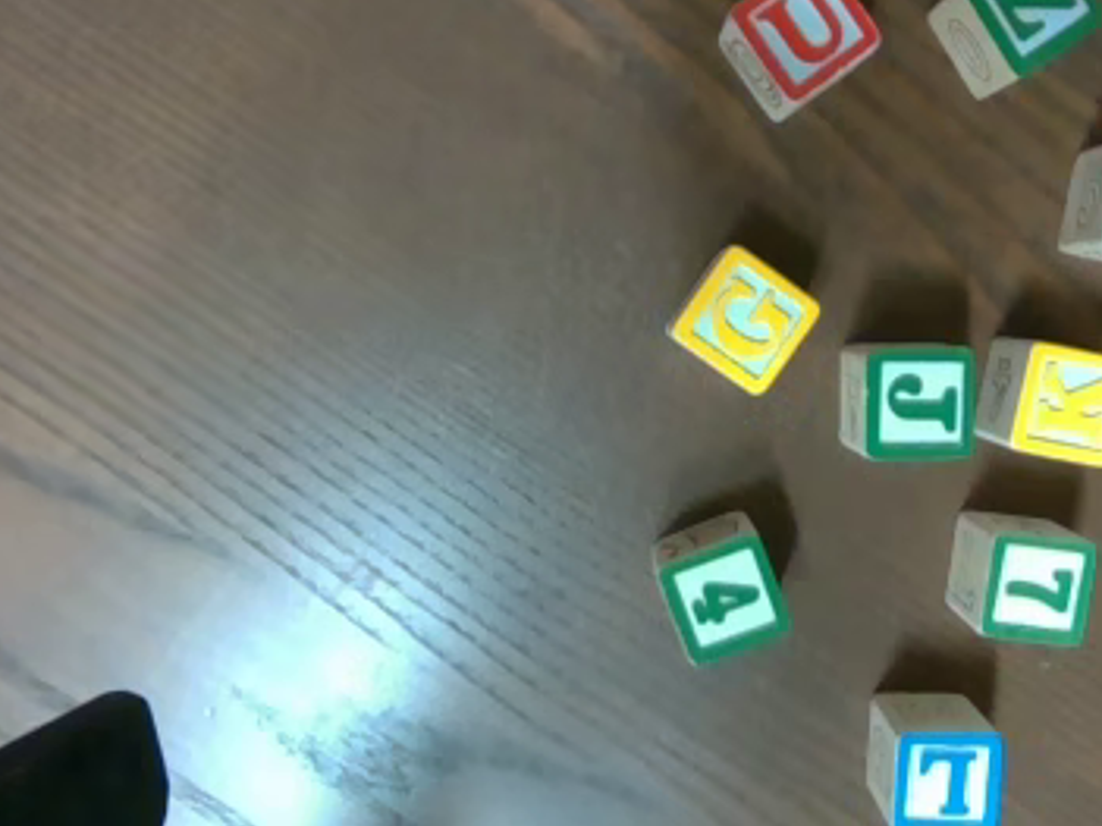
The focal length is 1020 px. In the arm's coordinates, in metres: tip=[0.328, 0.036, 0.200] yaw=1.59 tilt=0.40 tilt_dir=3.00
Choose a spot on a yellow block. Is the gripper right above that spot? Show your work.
Yellow block: at (1072, 394)
Spot straight below the gripper: (601, 463)
Offset right in the image ~ 0.126 m
Offset up in the image ~ 0.024 m
Image right, in the arm's axes = (cos(yaw), sin(yaw)) = (cos(1.59), sin(1.59)) = (-0.019, 1.000)
Image up, in the arm's axes = (-sin(yaw), cos(yaw)) = (-1.000, -0.019)
Move = offset right * image right + offset up * image up = 0.126 * (-0.019, 1.000) + 0.024 * (-1.000, -0.019) = (-0.026, 0.126) m
Target = tip + move = (0.328, 0.036) + (-0.026, 0.126) = (0.302, 0.162) m
Distance to move = sqrt((-0.026)**2 + 0.126**2) = 0.129 m
Lined up (within 0.02 m)? 0.129 >= 0.02, so no
